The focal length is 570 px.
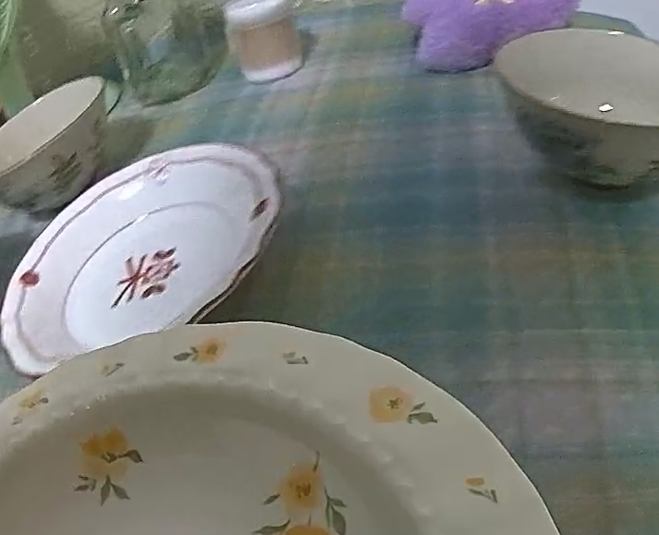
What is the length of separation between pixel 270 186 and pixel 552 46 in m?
0.181

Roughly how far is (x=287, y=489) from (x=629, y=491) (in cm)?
13.0

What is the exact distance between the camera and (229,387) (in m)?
0.148

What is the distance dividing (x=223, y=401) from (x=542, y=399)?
0.433 feet

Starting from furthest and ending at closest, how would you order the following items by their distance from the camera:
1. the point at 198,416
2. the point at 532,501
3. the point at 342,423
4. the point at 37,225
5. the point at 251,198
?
the point at 37,225, the point at 251,198, the point at 198,416, the point at 342,423, the point at 532,501

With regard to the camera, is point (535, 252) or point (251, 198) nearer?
point (535, 252)

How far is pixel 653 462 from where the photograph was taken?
18.1 centimetres

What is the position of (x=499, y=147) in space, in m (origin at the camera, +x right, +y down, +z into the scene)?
(0.101, -0.078, 0.341)

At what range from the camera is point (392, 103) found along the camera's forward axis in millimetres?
405

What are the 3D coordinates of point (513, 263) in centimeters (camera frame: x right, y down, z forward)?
(8.8, -0.3, 26.8)

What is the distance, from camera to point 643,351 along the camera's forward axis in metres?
0.217

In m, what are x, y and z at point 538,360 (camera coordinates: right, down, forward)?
(0.087, 0.038, 0.226)

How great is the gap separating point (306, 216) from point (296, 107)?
5.52 inches

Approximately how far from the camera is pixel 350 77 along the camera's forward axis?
1.481 feet

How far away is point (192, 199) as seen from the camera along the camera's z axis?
0.351 metres

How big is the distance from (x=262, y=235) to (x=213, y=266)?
47 mm

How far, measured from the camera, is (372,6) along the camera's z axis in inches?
21.33

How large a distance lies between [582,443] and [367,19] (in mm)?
462

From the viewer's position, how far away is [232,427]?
146 mm

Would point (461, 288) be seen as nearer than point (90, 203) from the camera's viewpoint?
Yes

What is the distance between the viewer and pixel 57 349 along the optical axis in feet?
0.905

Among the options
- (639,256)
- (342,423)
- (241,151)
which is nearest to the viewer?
(342,423)
